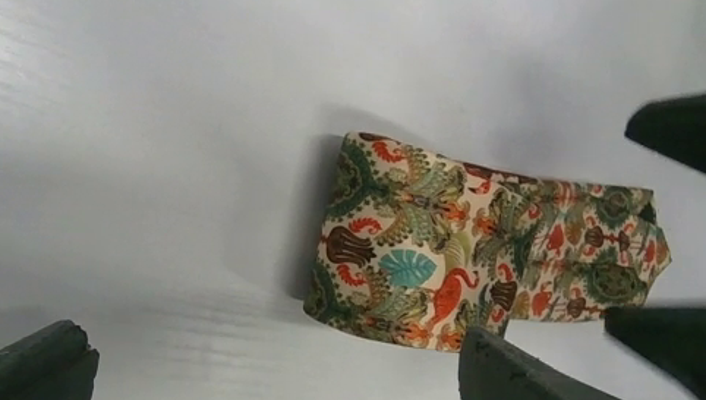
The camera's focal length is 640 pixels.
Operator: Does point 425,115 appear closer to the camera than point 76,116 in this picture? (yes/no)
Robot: no
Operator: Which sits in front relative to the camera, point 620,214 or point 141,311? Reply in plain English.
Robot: Point 141,311 is closer.
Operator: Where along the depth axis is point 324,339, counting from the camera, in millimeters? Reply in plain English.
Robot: I'd say 237 millimeters.
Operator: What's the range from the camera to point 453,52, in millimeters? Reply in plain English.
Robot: Roughly 264 millimeters from the viewpoint.
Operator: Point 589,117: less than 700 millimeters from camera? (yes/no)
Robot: yes
